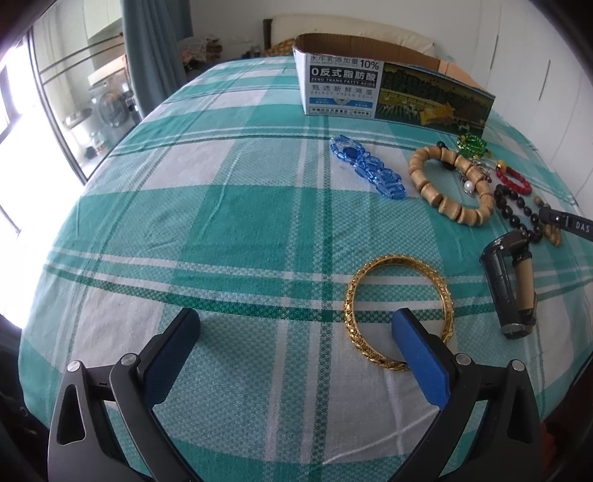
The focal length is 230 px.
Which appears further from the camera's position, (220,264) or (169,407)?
(220,264)

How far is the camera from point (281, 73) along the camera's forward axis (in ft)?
1.240

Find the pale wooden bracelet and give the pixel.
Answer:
[450, 185]

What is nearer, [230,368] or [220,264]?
[230,368]

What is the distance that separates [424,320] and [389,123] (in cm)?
23.8

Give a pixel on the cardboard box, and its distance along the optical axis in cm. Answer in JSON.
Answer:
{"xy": [400, 93], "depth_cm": 20.3}

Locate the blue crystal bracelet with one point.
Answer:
(369, 172)

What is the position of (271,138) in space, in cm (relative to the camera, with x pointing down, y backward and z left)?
(-10.5, -20.8, 2.2)

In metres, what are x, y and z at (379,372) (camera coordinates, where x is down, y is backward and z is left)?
(0.062, -0.093, -0.041)

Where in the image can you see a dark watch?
(512,287)

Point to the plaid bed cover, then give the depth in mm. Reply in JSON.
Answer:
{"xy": [222, 208], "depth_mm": 155}

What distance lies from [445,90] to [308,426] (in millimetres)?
341

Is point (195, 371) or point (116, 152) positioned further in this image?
point (116, 152)

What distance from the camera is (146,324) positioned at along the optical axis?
106 millimetres

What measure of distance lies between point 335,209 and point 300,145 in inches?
3.41

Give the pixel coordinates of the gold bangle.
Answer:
(398,310)

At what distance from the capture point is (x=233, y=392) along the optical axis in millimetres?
89

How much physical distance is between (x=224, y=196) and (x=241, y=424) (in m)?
0.147

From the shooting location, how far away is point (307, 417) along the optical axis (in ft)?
0.271

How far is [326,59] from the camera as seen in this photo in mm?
181

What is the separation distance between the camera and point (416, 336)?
0.263 feet

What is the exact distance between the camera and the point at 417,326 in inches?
3.38

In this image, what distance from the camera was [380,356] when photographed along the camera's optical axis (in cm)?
9.6
